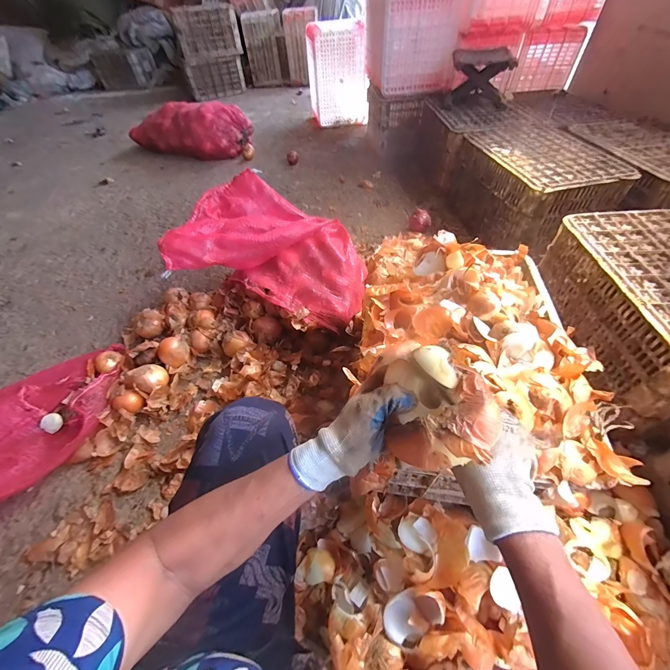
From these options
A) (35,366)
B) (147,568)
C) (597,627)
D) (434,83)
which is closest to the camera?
(597,627)

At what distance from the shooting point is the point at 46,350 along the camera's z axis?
3.133 feet

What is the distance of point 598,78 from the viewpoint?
53.98 inches

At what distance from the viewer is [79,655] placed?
7.26 inches

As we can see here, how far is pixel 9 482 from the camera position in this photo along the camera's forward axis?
64.3 cm

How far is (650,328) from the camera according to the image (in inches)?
23.55

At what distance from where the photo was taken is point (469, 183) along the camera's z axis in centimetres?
125.4

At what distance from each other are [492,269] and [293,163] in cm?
162.4

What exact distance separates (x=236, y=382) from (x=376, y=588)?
1.869ft

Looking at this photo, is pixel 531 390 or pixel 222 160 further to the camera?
pixel 222 160

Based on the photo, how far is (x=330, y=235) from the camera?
927 millimetres

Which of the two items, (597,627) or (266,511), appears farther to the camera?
(266,511)

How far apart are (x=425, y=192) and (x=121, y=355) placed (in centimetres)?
148.5

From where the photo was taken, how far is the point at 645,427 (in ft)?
2.155

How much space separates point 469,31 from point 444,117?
459 mm

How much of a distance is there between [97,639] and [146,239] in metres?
1.539

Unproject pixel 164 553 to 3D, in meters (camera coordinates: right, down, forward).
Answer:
(-0.152, 0.195, 0.270)

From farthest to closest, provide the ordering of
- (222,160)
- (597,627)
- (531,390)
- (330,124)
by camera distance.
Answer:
(330,124), (222,160), (531,390), (597,627)

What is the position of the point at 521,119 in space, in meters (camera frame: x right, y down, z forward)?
(0.804, -0.926, 1.304)

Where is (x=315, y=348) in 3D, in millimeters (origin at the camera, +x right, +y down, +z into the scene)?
(-56, 39, 882)

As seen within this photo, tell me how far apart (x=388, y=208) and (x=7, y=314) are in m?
1.578

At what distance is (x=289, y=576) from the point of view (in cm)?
38.3

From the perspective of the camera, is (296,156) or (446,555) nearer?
(446,555)
